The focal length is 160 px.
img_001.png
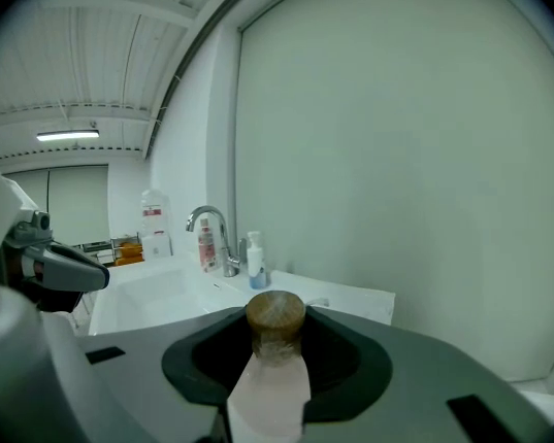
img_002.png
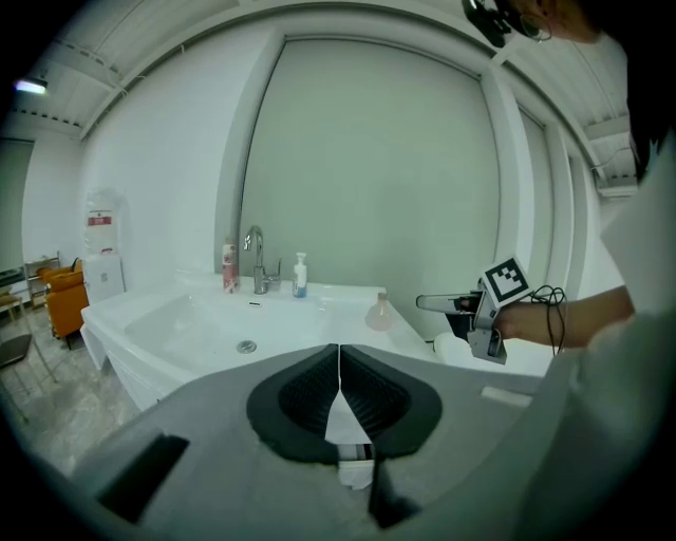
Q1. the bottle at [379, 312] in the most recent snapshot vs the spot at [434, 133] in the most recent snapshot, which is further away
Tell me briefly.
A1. That's the spot at [434, 133] in the most recent snapshot.

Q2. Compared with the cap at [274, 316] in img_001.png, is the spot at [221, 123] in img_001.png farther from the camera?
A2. Yep.

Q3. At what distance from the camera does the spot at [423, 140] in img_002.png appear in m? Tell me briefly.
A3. Somewhere near 0.693 m.

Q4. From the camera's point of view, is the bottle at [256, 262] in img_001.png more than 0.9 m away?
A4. Nope.

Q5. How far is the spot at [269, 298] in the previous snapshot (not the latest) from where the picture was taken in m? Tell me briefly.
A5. About 0.093 m.

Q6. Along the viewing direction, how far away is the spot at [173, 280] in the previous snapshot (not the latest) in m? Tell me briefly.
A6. The spot at [173, 280] in the previous snapshot (not the latest) sits about 0.612 m away.

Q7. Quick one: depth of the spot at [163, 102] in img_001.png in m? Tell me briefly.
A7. Around 1.713 m.

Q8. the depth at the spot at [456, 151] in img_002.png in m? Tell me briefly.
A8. I'd estimate 0.706 m.

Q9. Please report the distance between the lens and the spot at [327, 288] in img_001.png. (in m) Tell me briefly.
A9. Its depth is about 0.352 m.

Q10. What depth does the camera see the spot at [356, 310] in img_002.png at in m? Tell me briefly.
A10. It's 0.574 m away.

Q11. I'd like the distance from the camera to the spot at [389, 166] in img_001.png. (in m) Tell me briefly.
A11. 0.371 m, roughly.

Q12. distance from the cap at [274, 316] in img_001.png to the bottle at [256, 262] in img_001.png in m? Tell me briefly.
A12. Looks like 0.347 m.

